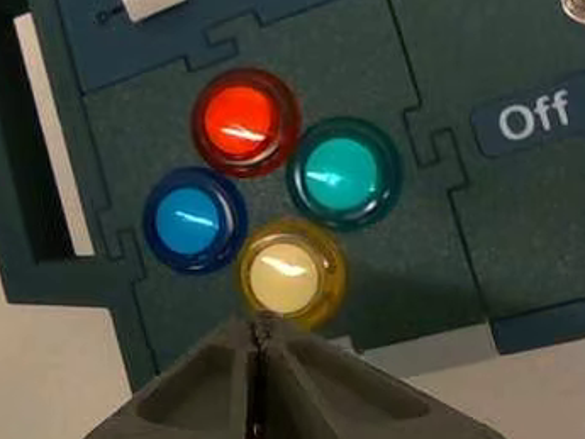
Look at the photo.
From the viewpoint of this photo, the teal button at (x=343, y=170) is 201 millimetres away.
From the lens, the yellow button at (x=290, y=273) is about 207 millimetres away.
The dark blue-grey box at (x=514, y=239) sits 199 millimetres from the camera.
